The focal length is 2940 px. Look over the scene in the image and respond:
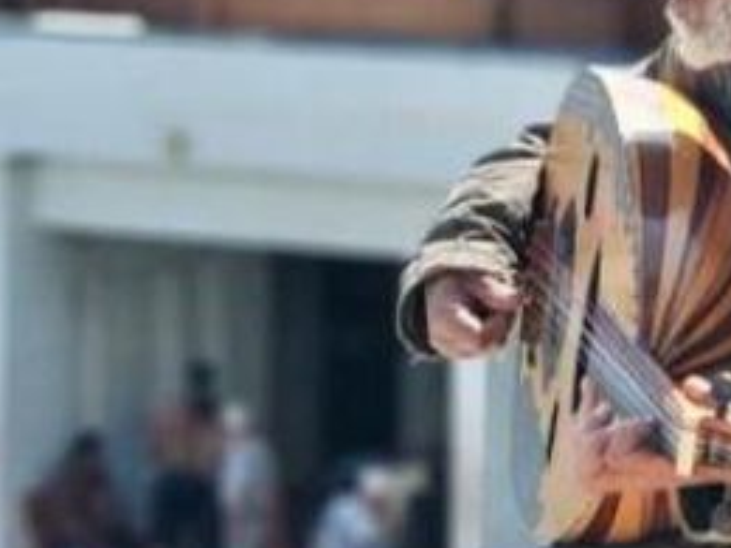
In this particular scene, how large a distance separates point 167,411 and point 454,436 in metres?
2.26

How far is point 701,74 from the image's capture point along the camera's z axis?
3.28 meters

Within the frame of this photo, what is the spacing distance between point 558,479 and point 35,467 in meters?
16.2

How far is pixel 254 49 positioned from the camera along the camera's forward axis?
59.7 feet

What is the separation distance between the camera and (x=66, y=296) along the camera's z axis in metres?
19.3

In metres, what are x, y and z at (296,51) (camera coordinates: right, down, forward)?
(-0.42, -1.36, 18.02)

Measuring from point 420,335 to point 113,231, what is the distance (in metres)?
15.5

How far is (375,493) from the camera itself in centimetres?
1823

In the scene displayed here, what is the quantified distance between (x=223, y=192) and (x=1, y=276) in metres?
1.58

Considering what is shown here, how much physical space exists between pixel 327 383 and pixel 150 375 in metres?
1.59

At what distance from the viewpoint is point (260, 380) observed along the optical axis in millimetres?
20695

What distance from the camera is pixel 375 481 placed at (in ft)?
59.8

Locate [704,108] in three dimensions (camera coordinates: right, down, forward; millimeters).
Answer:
(378, -185, 3262)

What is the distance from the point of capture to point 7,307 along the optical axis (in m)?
18.9

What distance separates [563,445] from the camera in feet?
10.4

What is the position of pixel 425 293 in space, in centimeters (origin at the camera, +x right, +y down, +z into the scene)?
(7, 2, 349)

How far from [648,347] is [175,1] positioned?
17909 millimetres

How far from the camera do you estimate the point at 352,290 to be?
823 inches
